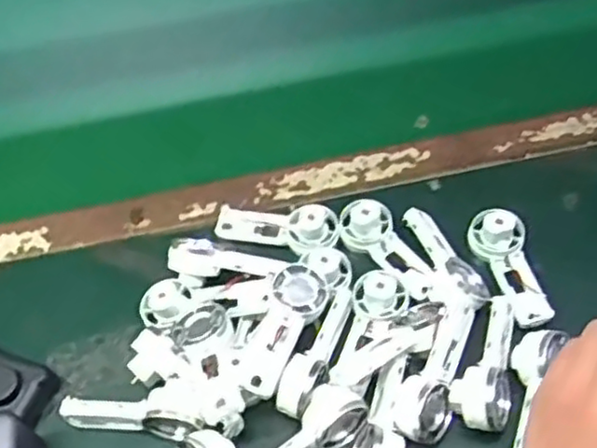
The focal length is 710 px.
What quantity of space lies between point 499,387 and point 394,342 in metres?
0.072

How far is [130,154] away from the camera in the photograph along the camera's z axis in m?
0.701

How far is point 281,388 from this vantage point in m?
0.451

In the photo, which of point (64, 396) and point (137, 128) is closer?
point (64, 396)

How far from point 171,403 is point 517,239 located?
0.268 m

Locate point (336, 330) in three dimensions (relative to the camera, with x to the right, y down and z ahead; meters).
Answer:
(0.025, 0.072, 0.474)

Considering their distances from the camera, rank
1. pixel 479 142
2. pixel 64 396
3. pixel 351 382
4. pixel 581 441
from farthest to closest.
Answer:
pixel 479 142
pixel 64 396
pixel 351 382
pixel 581 441

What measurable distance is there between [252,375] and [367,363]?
7.3 cm

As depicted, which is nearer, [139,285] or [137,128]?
[139,285]

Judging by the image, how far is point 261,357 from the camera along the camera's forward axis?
453mm

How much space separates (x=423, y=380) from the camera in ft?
1.428

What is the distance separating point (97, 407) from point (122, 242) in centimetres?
14.5

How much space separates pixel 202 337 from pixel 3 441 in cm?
13.0

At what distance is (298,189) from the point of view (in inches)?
22.63

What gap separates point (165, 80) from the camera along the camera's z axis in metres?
0.746

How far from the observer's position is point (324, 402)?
438 millimetres

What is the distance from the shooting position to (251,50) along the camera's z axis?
0.732 m

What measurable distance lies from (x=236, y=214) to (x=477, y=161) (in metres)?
0.202

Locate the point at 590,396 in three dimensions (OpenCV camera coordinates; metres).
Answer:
(0.151, 0.089, 0.358)

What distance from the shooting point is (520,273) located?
1.674 ft

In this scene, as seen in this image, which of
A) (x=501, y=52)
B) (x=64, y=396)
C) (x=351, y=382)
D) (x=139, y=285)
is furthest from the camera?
(x=501, y=52)

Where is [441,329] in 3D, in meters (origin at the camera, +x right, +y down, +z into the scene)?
(0.093, 0.068, 0.452)

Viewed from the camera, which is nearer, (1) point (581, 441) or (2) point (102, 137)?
(1) point (581, 441)
